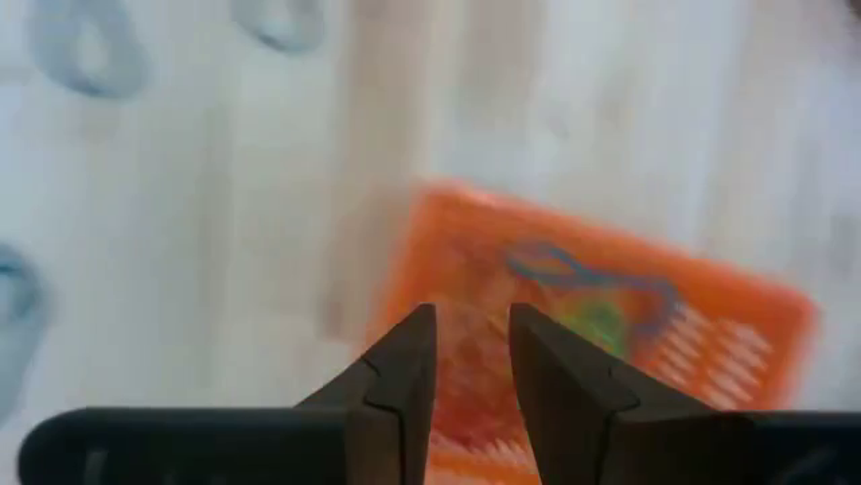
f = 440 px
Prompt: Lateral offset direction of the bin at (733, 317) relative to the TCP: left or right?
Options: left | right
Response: right

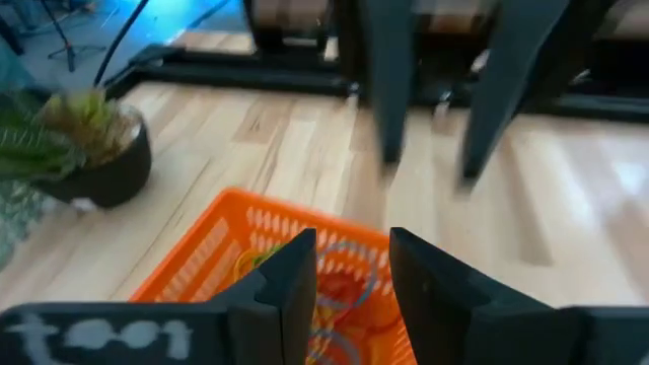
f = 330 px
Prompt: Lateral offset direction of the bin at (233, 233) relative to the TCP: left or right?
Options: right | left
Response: left

